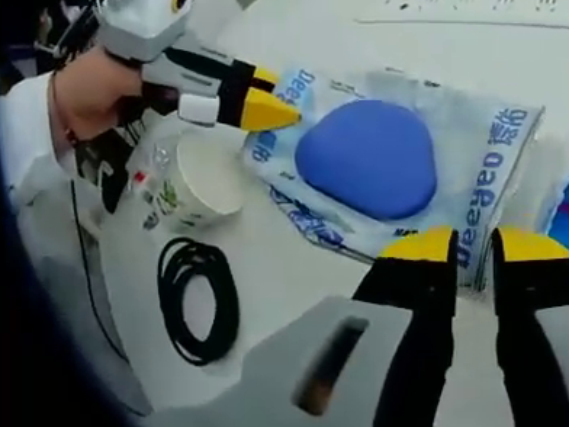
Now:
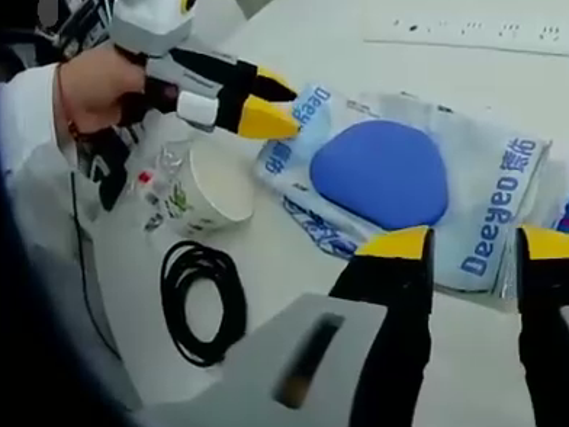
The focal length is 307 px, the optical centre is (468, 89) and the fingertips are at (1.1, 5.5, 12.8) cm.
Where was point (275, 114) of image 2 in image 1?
[276, 105]
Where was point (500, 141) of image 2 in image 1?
[488, 113]
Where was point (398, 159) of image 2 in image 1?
[383, 139]
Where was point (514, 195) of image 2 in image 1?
[499, 172]
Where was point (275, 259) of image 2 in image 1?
[264, 252]
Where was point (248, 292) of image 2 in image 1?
[239, 288]
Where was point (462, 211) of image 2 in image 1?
[450, 194]
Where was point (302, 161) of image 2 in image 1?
[288, 148]
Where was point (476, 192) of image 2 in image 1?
[464, 172]
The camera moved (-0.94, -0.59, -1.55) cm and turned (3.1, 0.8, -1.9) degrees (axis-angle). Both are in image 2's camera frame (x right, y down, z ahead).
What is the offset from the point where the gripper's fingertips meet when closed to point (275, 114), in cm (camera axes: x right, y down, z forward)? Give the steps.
In image 1: (276, 105)
Lens distortion: too large to triangulate
Depth by eye ≈ 18.5 cm
Right of the camera ≈ -13.7 cm
Down from the camera ≈ 1.8 cm
Offset = (right, down, depth) - fingertips = (-13.7, 1.8, 18.5) - (1.1, 5.5, 12.8) = (-14.8, -3.7, 5.7) cm
If I closed now, would that point be between the fingertips? no
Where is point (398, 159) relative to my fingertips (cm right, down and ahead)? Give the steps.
In image 1: (383, 139)
Lens distortion: small
Corrected for the turn = (383, 139) rotated by (-3.1, -0.8, 1.9) degrees = (376, 153)
Parallax in x = 376 - 398 = -22 px
Pixels from centre = 376 - 468 = -92 px
Depth = (focal length * move right - pixels from centre * move ahead) / parallax = (307 * (-0.94) - (-92) * (-1.55)) / (-22) = (-288.58 - 142.6) / (-22) = -431.18 / (-22) = 19.6 cm
Right of the camera ≈ -4.7 cm
Down from the camera ≈ 4.6 cm
Offset = (right, down, depth) - fingertips = (-4.7, 4.6, 19.6) - (1.1, 5.5, 12.8) = (-5.8, -0.9, 6.8) cm
If I closed now, would that point be between the fingertips? no
